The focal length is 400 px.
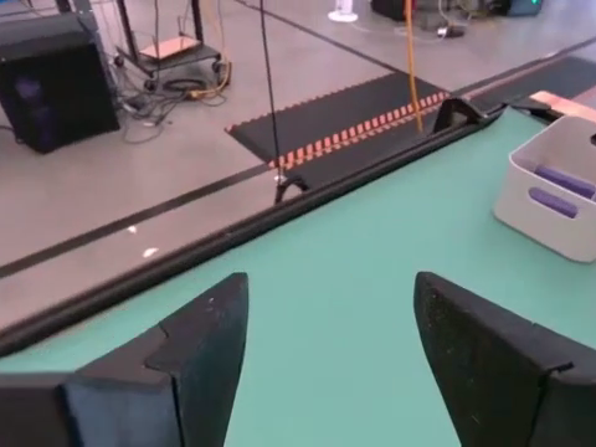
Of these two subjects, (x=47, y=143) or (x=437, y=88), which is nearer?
(x=47, y=143)

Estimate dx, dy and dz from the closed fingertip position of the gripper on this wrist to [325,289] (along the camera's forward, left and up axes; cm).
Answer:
(31.3, -2.0, -5.0)

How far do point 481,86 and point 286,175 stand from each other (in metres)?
1.722

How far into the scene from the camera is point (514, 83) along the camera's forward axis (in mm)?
2825

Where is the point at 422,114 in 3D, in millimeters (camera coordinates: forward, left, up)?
(2476, -766, 667)

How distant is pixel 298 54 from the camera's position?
3192 mm

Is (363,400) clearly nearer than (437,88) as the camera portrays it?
Yes

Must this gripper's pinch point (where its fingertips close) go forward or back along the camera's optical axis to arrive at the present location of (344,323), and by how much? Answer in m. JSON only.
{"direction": "forward", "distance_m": 0.283}

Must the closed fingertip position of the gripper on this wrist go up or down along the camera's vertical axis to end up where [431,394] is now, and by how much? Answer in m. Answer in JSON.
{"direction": "down", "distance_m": 0.126}

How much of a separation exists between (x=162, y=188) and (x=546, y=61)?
3.097 metres

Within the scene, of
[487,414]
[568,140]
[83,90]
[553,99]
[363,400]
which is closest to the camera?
[487,414]

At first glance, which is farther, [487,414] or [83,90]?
[83,90]

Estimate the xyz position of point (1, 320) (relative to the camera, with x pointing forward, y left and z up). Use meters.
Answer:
(1.340, 1.003, -0.330)

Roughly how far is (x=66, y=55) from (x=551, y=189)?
208.0 centimetres

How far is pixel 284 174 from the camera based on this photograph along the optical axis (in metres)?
1.977

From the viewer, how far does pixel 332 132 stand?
2.288 meters

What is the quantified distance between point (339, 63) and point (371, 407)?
305.5 cm

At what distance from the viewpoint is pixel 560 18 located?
12.967ft

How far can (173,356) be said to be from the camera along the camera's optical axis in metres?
0.063

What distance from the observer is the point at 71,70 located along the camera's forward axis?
6.222 ft

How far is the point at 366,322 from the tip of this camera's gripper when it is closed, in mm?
301

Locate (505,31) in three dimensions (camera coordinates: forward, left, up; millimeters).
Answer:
(3621, -1877, 1731)

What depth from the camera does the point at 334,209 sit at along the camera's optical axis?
0.521 meters

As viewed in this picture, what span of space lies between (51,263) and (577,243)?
1.670 m

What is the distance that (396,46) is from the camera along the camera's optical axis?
10.967 feet

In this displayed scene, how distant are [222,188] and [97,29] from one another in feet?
3.461

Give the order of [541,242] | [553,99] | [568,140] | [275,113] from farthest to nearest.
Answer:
1. [275,113]
2. [553,99]
3. [568,140]
4. [541,242]
